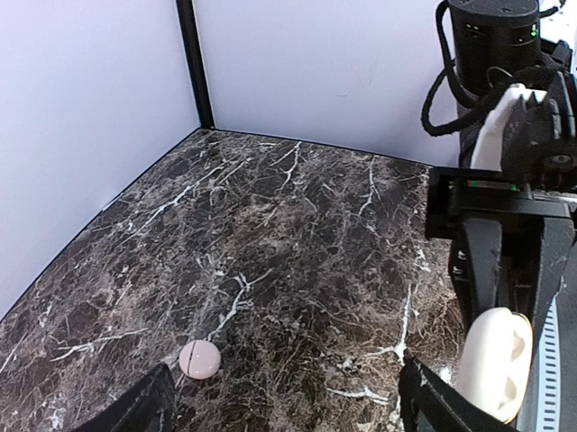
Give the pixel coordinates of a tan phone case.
I don't see the tan phone case anywhere in the frame.
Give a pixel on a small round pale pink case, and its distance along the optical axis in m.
(199, 359), 0.322 meters
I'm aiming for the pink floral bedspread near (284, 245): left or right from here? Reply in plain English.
I'd need a view that shows the pink floral bedspread, and this one doesn't.
